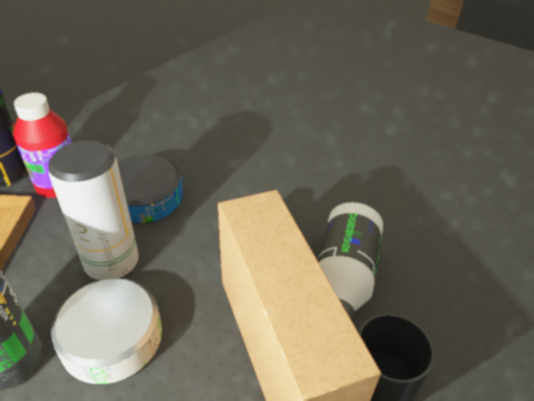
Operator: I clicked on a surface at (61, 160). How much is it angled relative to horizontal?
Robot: 0°
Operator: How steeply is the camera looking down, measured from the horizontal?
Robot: 43°
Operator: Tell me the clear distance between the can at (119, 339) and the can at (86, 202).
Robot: 2.0 cm
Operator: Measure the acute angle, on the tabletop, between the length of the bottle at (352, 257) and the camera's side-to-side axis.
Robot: 74°
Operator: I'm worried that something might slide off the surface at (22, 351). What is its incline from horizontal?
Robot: 90°
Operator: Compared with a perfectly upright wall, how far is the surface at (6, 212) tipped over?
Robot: 88°
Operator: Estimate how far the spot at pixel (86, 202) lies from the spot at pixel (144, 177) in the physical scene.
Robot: 13.9 cm
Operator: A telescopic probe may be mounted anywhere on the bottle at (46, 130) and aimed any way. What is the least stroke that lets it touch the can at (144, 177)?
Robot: 4.1 cm
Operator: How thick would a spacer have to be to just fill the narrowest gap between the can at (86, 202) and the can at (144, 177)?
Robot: 2.5 cm
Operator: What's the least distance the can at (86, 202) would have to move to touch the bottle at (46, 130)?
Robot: 9.7 cm
